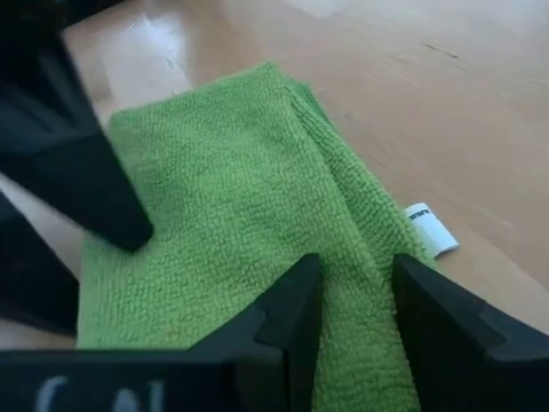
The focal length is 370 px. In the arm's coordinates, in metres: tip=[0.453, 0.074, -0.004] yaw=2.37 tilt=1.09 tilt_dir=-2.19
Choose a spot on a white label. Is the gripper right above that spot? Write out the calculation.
White label: pixel (432, 229)
Spot straight below the gripper: (362, 270)
Gap right in the picture ≈ 0.022 m
Gap up in the picture ≈ 0.015 m
Picture right, in the arm's axes = (cos(yaw), sin(yaw)) = (cos(2.37), sin(2.37)) = (-0.717, 0.697)
Picture up, in the arm's axes = (-sin(yaw), cos(yaw)) = (-0.697, -0.717)
Move = gap right × picture right + gap up × picture up = 0.022 × (-0.717, 0.697) + 0.015 × (-0.697, -0.717) = (-0.026, 0.005) m
Goal = tip + move = (0.453, 0.074) + (-0.026, 0.005) = (0.427, 0.079) m
Length of the move = √((-0.026)² + 0.005²) = 0.026 m
Lined up (within 0.02 m)? 0.026 ≥ 0.02, so no
